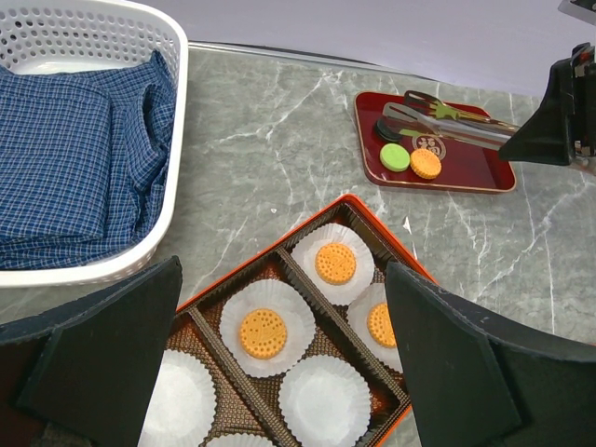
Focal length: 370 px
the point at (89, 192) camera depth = 35.9 cm.
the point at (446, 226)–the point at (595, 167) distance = 17.2 cm.
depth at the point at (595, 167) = 36.5 cm.
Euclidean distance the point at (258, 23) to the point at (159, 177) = 34.0 cm.
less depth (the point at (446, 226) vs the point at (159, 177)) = The point at (159, 177).
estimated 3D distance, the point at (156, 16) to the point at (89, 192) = 23.6 cm.
